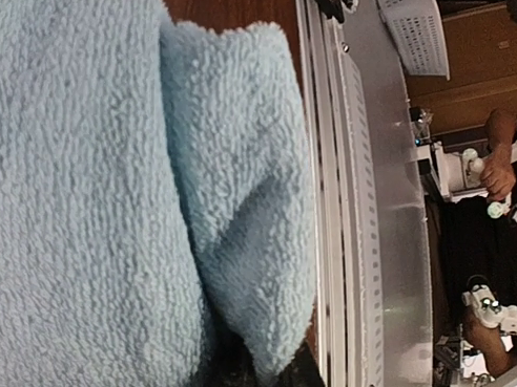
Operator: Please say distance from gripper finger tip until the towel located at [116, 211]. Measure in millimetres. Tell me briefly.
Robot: Something like 60 mm.
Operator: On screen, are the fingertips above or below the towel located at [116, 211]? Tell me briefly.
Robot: The fingertips appear below the towel located at [116, 211] in the photo.
